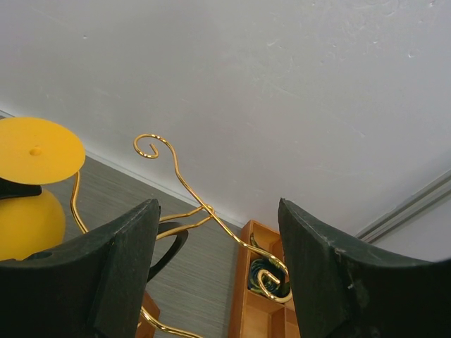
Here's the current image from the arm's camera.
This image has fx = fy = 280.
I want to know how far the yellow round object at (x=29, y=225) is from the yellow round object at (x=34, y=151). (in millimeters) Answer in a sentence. That's roughly 79 mm.
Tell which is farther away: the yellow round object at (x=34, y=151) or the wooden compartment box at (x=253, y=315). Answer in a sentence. My answer is the wooden compartment box.
